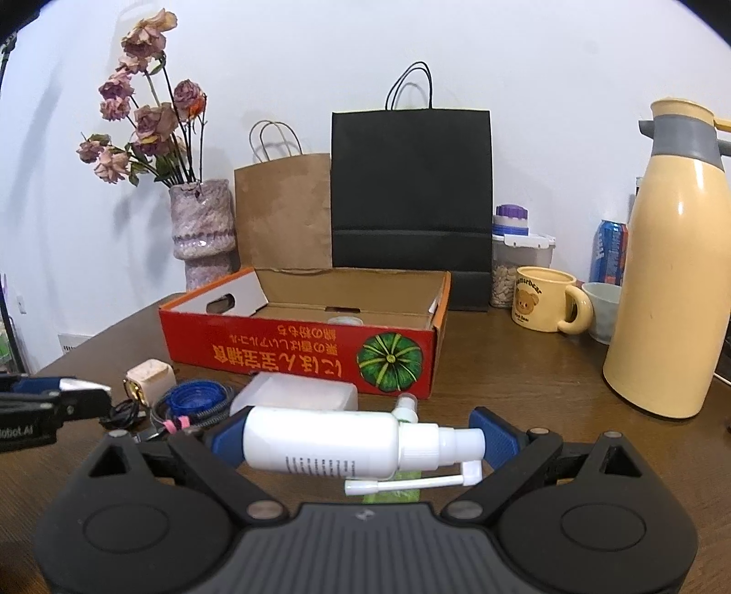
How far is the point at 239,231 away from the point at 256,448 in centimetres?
61.3

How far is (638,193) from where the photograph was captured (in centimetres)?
24.3

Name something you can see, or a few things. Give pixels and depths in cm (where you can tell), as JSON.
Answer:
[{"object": "yellow mug", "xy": [544, 299], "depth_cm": 42.9}, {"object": "tall cream thermos", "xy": [672, 293]}, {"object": "white spray bottle", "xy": [320, 446], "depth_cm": 10.6}, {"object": "open red cardboard box", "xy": [297, 347], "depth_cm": 32.1}]

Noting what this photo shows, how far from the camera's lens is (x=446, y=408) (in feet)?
0.97

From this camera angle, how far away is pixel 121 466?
6.8cm

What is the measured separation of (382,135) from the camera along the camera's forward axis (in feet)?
1.54

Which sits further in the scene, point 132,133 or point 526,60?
point 132,133

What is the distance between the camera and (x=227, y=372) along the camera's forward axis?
1.194ft

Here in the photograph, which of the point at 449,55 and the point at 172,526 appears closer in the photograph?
the point at 172,526

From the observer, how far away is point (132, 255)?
74.7 cm

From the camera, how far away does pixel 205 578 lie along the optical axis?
0.117 feet

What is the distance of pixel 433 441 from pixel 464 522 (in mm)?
64

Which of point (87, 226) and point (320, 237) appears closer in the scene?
point (320, 237)

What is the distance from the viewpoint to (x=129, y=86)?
0.36m

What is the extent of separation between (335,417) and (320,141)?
0.62 m

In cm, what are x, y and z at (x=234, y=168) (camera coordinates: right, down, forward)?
(-28.0, -34.5, 62.5)

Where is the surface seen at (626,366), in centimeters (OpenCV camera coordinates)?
(26.5, 3.7, 27.0)

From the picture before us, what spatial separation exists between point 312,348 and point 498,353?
0.733 feet
